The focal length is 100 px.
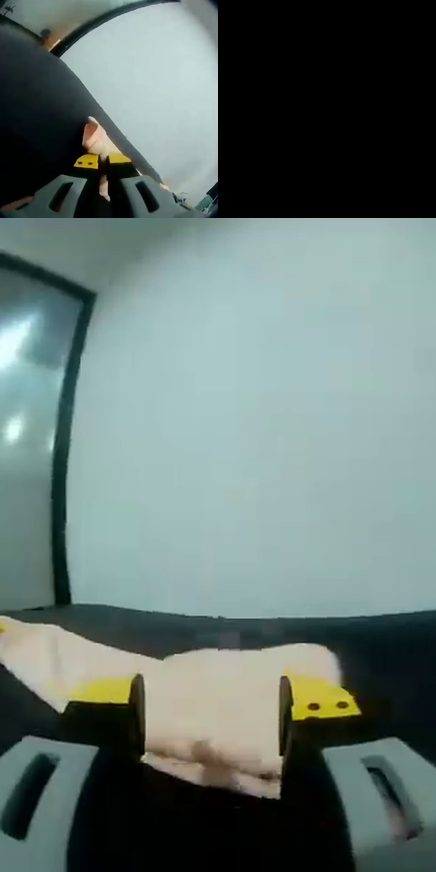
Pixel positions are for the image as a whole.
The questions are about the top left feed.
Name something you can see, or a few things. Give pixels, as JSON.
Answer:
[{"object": "black table", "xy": [17, 113]}, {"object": "pale pink towel", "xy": [93, 138]}]

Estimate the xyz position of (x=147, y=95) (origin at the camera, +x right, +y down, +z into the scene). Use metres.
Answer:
(0.237, -0.084, 0.549)

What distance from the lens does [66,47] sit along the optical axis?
473 mm

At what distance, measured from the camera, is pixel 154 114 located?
1.883 feet

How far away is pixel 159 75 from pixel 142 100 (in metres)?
0.199

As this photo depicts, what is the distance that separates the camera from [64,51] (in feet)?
1.584

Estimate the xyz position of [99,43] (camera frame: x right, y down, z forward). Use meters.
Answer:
(-0.053, -0.393, 0.482)

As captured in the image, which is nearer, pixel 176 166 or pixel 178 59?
pixel 178 59

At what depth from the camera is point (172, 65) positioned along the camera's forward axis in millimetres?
506

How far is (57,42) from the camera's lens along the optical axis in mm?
418

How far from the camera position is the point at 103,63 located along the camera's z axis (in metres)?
0.511

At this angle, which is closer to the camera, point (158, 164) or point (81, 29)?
point (81, 29)

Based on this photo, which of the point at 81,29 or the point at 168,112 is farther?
the point at 168,112

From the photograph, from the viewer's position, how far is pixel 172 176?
0.697 m

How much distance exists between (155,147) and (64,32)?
3.245ft

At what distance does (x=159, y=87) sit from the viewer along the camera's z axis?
539 mm

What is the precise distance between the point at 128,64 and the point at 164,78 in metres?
0.250

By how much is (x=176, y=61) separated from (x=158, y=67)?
0.584ft
